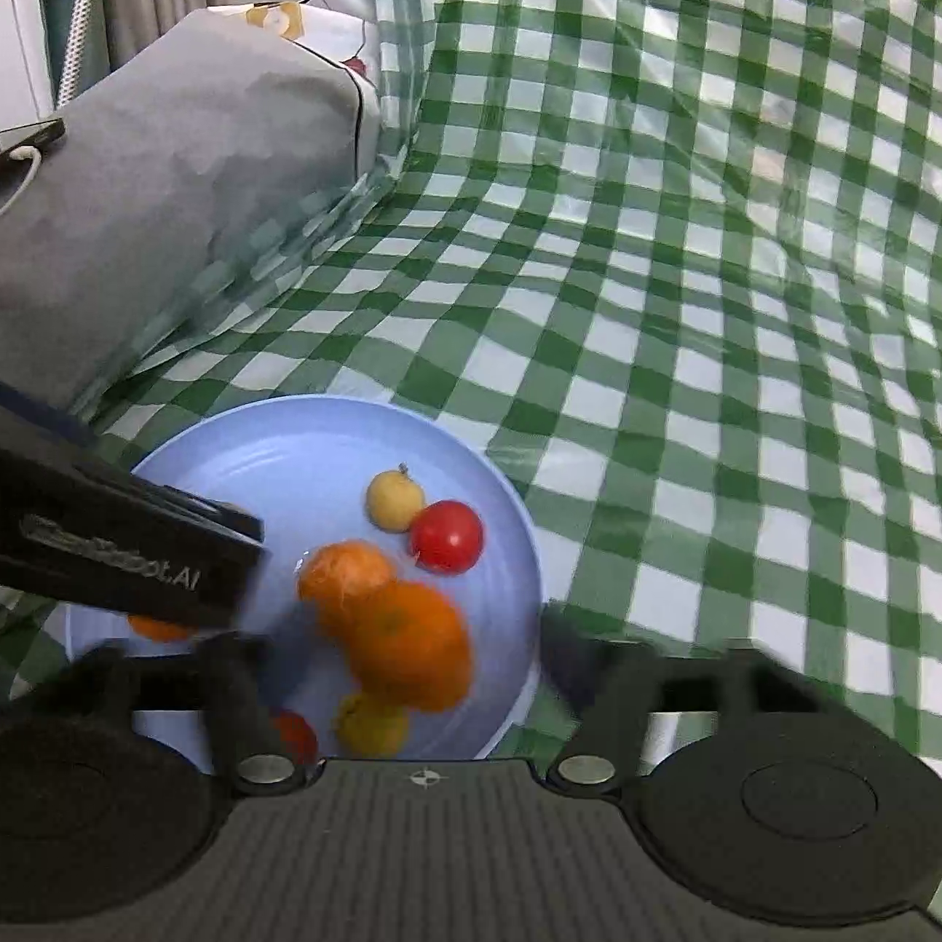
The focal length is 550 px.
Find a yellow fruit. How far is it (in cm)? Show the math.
Position in the image: (394, 499)
Edges: (374, 475), (410, 523)
Size in pixels = √((410 - 374)² + (523 - 475)²) = 60 px
Physical size ≈ 2.7 cm
Distance from the camera = focal length · physical size / size in pixels = 550 · 2.7 / 60 = 24.8 cm
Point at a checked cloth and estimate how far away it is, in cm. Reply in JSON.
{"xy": [760, 360], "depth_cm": 32.1}
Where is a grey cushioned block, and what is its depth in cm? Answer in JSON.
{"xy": [141, 178], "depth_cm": 25.7}
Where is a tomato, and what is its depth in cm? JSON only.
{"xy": [447, 536], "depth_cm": 21.8}
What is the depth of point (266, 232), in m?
0.358
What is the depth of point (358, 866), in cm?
4.2
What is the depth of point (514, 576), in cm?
21.3
